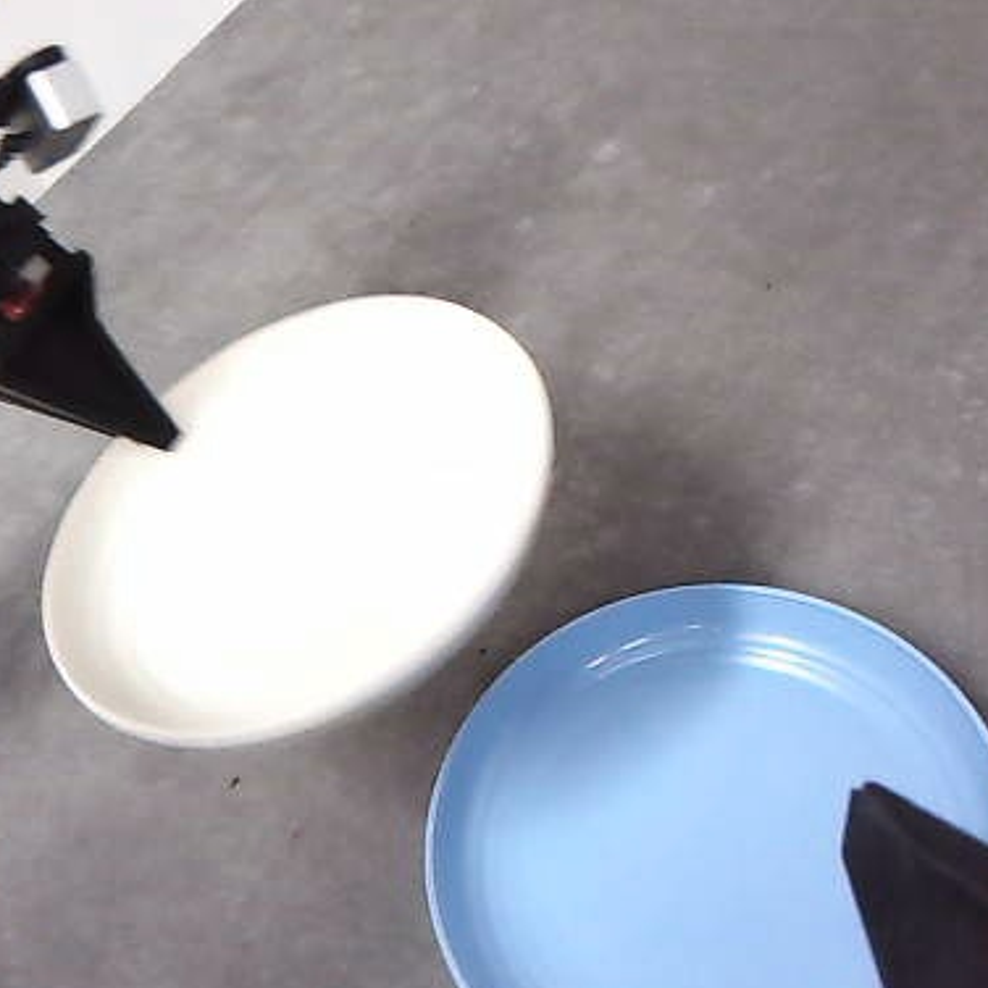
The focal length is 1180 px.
Prompt: Gripper needs to go left or right to reach the cream-white plate @ <314, 518>? Tell me briefly.
Response: For the cream-white plate @ <314, 518>, it's left.

Prompt: Does the blue plate @ <723, 855> appear on the left or right relative to the tool tip? Tell me briefly.
Response: Easy: right.

Prompt: Along the approach direction, how far must the gripper still advance to reach the blue plate @ <723, 855>? Answer in millimeters. Tell me briefly.
Response: The blue plate @ <723, 855>: 244 millimeters.

